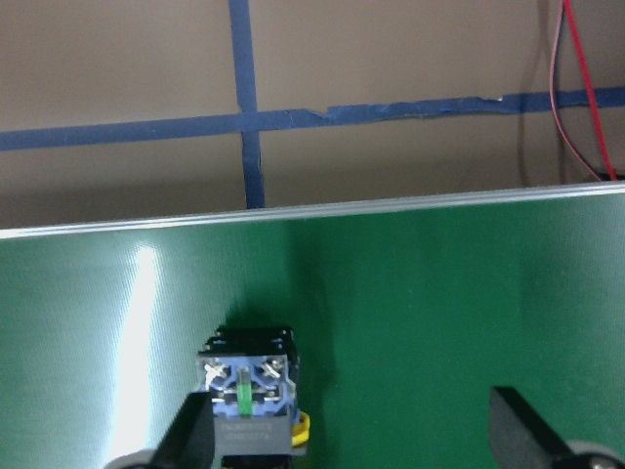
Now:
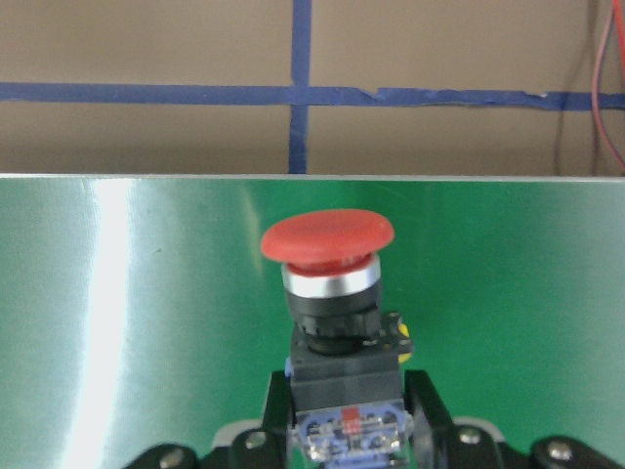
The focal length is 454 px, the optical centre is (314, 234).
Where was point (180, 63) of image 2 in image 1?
[124, 100]
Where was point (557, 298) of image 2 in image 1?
[519, 317]
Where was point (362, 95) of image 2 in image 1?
[313, 116]
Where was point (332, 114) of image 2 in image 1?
[284, 138]
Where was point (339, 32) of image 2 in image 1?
[282, 54]
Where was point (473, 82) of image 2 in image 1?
[425, 92]
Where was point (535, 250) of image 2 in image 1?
[491, 270]
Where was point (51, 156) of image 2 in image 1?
[7, 205]
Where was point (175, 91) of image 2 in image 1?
[122, 129]
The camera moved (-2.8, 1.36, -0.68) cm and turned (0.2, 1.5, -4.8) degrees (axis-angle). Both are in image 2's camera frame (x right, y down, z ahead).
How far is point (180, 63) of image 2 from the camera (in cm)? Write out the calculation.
Same point in image 1: (124, 100)
Lens distortion: small
Without the rotation = (124, 100) rotated by (-0.2, -1.5, 4.8) degrees = (122, 84)
Disparity in x = 122 - 180 = -58 px
Pixels from centre = 122 - 314 = -192 px
Depth = (focal length * move right - pixels from centre * move ahead) / disparity = (454 * (-2.8) - (-192) * (-0.68)) / (-58) = (-1271.2 - 130.56) / (-58) = -1401.76 / (-58) = 24.2 cm
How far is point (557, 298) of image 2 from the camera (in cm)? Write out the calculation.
Same point in image 1: (519, 317)
Lens distortion: small
Without the rotation = (519, 317) rotated by (-0.2, -1.5, 4.8) degrees = (497, 334)
Disparity in x = 497 - 557 = -60 px
Pixels from centre = 497 - 314 = 183 px
Depth = (focal length * move right - pixels from centre * move ahead) / disparity = (454 * (-2.8) - 183 * (-0.68)) / (-60) = (-1271.2 - (-124.44)) / (-60) = -1146.76 / (-60) = 19.1 cm
